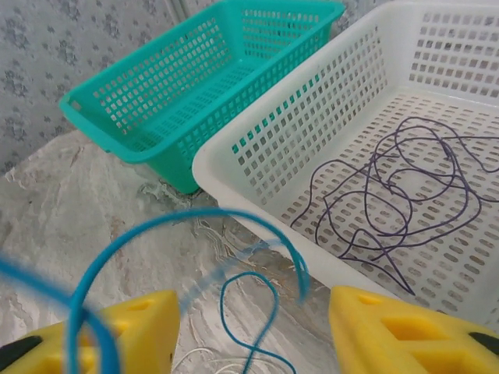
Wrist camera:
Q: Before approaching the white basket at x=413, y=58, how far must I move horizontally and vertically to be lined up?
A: right 207 mm / up 56 mm
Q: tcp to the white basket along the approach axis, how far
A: approx. 346 mm
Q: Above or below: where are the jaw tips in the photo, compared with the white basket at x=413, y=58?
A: below
